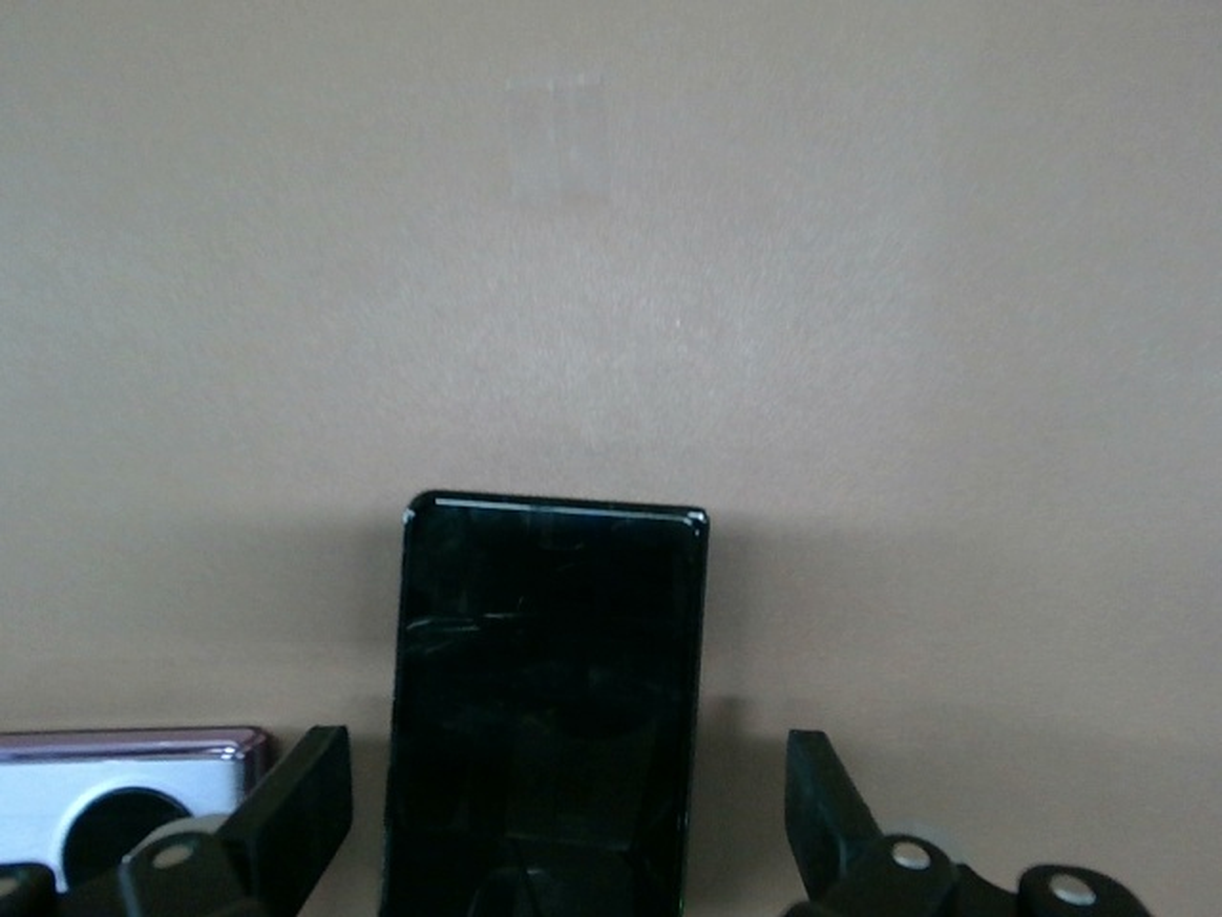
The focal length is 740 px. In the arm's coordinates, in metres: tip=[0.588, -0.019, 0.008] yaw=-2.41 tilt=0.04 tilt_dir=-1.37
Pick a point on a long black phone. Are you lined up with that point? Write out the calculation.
Long black phone: at (548, 698)
Where the gripper would land: (570, 746)
Error right in the image ≈ -0.004 m
Error up in the image ≈ 0.012 m
Image right, in the arm's axes = (cos(yaw), sin(yaw)) = (cos(-2.41), sin(-2.41)) = (-0.744, -0.668)
Image up, in the arm's axes = (-sin(yaw), cos(yaw)) = (0.668, -0.744)
Move = error right × image right + error up × image up = -0.004 × (-0.744, -0.668) + 0.012 × (0.668, -0.744) = (0.011, -0.006) m
New position = tip + move = (0.588, -0.019) + (0.011, -0.006) = (0.599, -0.025) m
Distance to move = √(0.011² + (-0.006)²) = 0.013 m
Lined up (within 0.02 m)? 0.013 < 0.02, so yes
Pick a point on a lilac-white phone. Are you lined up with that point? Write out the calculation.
Lilac-white phone: at (115, 791)
Where the gripper would land: (570, 746)
Error right in the image ≈ -0.103 m
Error up in the image ≈ -0.010 m
Image right, in the arm's axes = (cos(yaw), sin(yaw)) = (cos(-2.41), sin(-2.41)) = (-0.744, -0.668)
Image up, in the arm's axes = (-sin(yaw), cos(yaw)) = (0.668, -0.744)
Move = error right × image right + error up × image up = -0.103 × (-0.744, -0.668) + (-0.010) × (0.668, -0.744) = (0.070, 0.076) m
New position = tip + move = (0.588, -0.019) + (0.070, 0.076) = (0.658, 0.057) m
Distance to move = √(0.070² + 0.076²) = 0.103 m
Lined up (within 0.02 m)? 0.103 ≥ 0.02, so no
